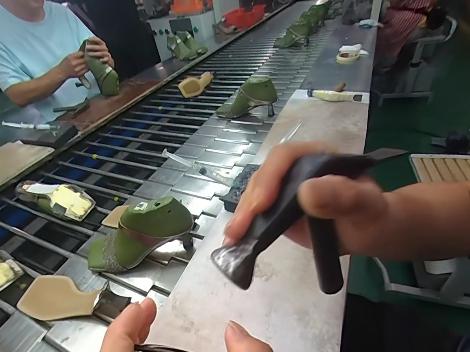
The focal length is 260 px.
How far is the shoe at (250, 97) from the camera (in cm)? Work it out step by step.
Opposite edges: (216, 112), (274, 112)
Real span across the line of sight ~ 21.2 cm
Span in pixels = 274 - 216 = 58 px
Distance from the camera = focal length * real span / span in pixels = 260 * 21.2 / 58 = 95.0 cm
